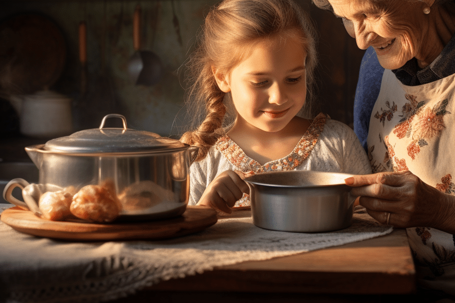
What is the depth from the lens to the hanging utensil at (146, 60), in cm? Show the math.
Edges: (138, 4), (138, 84)
True size parallel to the image plane ≈ 36.5 cm
Size in pixels = 84 - 4 = 80 px
Focal length ≈ 570 px
Depth = focal length * true size / size in pixels = 570 * 36.5 / 80 = 260.1 cm
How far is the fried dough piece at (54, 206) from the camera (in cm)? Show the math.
Edges: (38, 201), (71, 201)
True size parallel to the image plane ≈ 4.8 cm
Size in pixels = 71 - 38 = 33 px
Depth = focal length * true size / size in pixels = 570 * 4.8 / 33 = 82.9 cm
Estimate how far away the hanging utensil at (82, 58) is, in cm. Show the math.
Edges: (82, 21), (83, 96)
True size parallel to the image plane ≈ 33.4 cm
Size in pixels = sqrt((83 - 82)^2 + (96 - 21)^2) = 75 px
Depth = focal length * true size / size in pixels = 570 * 33.4 / 75 = 253.8 cm
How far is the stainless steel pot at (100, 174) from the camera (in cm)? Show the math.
Edges: (6, 184), (189, 194)
True size parallel to the image plane ≈ 26.4 cm
Size in pixels = sqrt((189 - 6)^2 + (194 - 184)^2) = 183 px
Depth = focal length * true size / size in pixels = 570 * 26.4 / 183 = 82.2 cm
